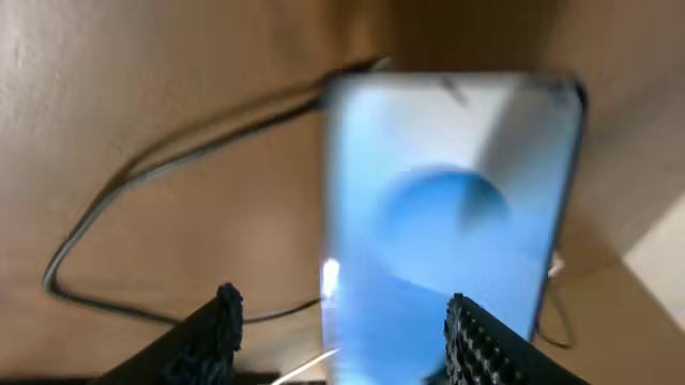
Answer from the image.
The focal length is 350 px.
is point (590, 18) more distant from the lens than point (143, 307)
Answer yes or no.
No.
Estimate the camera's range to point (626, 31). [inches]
7.2 inches.
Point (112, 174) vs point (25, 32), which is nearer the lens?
Point (25, 32).
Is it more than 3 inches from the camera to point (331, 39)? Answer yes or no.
Yes.
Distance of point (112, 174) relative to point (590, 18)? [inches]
9.4 inches.
